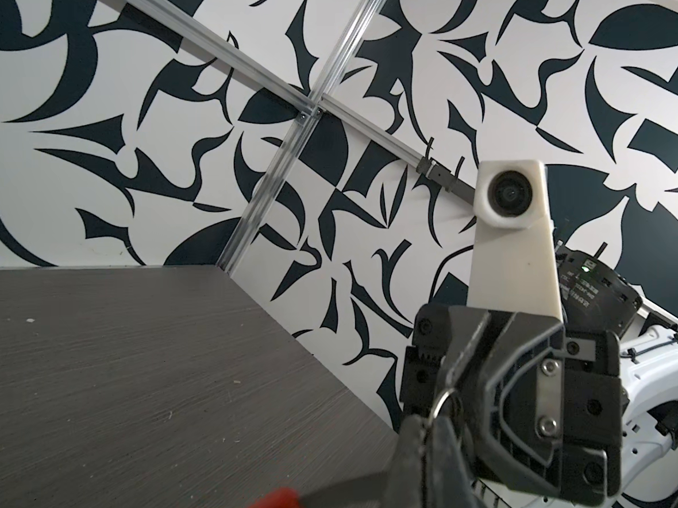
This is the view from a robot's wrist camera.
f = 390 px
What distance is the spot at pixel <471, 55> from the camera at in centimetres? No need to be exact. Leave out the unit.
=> 77
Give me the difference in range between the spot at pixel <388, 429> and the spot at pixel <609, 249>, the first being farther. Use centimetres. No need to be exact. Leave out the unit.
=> 13
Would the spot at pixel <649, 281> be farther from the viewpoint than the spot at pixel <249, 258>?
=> No
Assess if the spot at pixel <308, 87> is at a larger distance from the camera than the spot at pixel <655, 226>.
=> Yes
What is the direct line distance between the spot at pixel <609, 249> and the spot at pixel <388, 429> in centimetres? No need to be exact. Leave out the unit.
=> 53
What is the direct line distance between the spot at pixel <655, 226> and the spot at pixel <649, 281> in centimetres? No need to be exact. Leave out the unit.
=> 10
